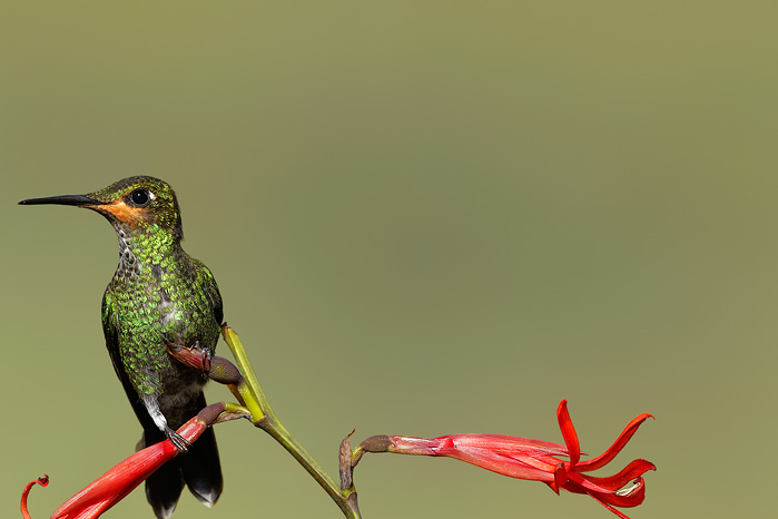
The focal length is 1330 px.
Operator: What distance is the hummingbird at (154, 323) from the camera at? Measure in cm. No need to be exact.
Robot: 42 cm or so.
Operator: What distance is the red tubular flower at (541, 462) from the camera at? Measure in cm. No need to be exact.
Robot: 37 cm or so.
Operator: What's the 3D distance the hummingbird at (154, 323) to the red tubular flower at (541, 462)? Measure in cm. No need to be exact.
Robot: I'd say 13 cm.
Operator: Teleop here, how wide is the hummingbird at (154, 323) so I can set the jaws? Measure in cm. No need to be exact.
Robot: That'd be about 4 cm.
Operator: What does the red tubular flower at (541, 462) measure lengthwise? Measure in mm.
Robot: Estimated 82 mm.
